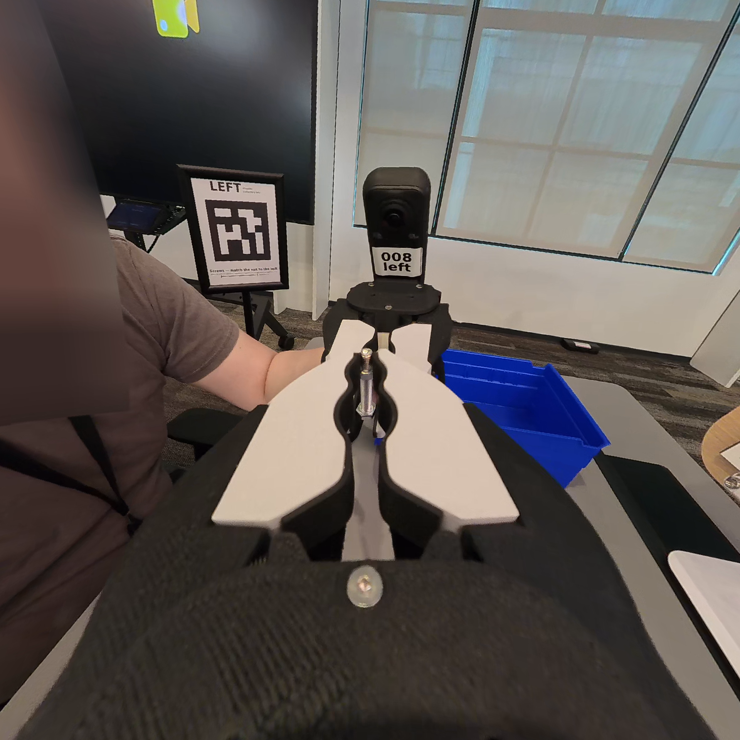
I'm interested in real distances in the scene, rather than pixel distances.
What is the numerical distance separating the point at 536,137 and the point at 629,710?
3.116 metres

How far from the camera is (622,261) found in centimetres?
253.3

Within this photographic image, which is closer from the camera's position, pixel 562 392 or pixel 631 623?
pixel 631 623

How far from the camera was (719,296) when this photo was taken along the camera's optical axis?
2.520 m

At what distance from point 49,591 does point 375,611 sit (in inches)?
17.84

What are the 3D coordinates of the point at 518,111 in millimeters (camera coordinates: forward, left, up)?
(2255, -1079, 1874)

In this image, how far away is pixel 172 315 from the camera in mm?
384

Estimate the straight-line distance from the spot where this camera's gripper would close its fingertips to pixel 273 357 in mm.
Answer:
348

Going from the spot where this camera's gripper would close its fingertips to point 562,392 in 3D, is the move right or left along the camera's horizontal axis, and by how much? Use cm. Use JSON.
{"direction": "right", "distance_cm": 31.6}

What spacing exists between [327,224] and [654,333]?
3.019 m

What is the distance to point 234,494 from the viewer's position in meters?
0.069

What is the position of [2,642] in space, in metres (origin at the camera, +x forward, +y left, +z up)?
(0.287, 0.339, -0.252)

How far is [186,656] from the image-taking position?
0.141 feet

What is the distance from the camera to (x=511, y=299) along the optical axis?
9.213 ft

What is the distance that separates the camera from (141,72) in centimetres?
120.0

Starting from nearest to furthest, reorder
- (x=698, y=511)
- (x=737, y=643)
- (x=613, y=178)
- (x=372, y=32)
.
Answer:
(x=737, y=643)
(x=698, y=511)
(x=372, y=32)
(x=613, y=178)

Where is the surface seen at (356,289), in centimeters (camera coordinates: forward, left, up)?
(25.5, 1.1, 6.6)

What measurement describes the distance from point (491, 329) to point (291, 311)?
1905 millimetres

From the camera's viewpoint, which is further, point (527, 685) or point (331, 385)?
point (331, 385)

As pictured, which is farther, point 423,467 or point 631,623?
point 423,467

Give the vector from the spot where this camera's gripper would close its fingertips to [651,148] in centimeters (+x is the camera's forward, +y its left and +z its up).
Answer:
(207.6, -201.8, 157.5)

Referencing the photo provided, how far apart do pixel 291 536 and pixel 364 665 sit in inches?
0.97

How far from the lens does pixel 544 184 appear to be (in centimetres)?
242.9

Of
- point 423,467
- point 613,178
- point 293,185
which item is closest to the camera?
point 423,467

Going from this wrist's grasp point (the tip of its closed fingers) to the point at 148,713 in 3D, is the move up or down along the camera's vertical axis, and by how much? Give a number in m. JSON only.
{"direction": "down", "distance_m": 0.049}

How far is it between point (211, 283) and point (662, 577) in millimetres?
1057

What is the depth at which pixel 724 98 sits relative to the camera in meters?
2.044
